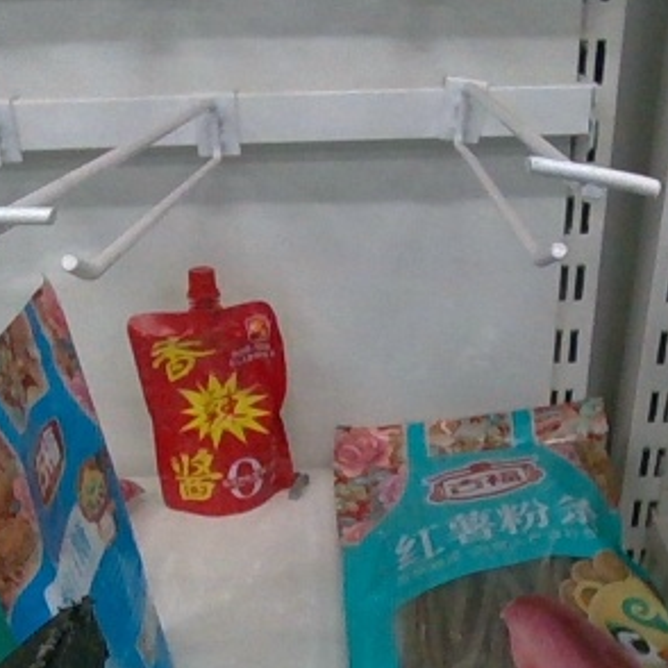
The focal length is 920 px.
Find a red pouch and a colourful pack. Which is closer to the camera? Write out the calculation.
Red pouch: pixel (212, 360), depth ≈ 60.4 cm
Colourful pack: pixel (14, 437), depth ≈ 36.0 cm
Depths: 36.0 < 60.4
Closer: colourful pack
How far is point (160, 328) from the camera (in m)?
0.585
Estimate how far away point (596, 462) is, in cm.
64.2
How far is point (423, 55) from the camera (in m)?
0.559
